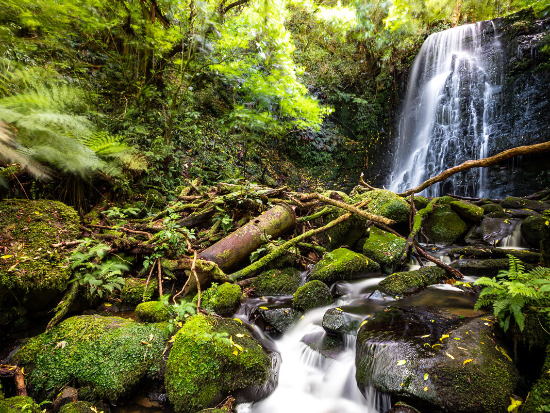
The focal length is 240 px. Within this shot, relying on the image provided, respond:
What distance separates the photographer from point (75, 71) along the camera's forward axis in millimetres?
5807

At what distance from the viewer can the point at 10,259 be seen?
7.97 feet

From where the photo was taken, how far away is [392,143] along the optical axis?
45.6ft

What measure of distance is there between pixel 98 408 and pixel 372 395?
96.4 inches

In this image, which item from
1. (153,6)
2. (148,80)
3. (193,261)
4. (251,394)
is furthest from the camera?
(148,80)

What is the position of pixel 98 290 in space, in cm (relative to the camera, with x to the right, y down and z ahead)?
(-212, 100, 280)

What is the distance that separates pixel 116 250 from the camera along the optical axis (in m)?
3.54

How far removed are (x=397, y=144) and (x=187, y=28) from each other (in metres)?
11.9

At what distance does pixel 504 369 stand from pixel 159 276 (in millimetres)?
3700

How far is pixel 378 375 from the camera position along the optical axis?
230 centimetres

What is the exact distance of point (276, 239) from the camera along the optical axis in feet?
14.9

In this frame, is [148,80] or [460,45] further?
[460,45]

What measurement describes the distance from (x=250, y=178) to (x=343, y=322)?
22.5 feet

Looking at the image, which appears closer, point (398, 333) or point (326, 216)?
point (398, 333)

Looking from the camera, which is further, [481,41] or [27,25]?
[481,41]

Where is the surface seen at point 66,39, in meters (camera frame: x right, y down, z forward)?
(-5.40, -4.31, 5.99)

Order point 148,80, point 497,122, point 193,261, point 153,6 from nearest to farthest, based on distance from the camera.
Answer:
point 193,261
point 153,6
point 148,80
point 497,122

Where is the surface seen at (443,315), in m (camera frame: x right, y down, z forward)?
(2.02, 1.32, 3.01)

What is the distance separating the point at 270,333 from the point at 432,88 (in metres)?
14.0

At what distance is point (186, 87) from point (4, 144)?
14.7 feet

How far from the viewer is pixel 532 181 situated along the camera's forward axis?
9.24 meters

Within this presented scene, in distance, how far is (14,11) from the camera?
3328 mm

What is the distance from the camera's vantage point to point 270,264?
4.14 m
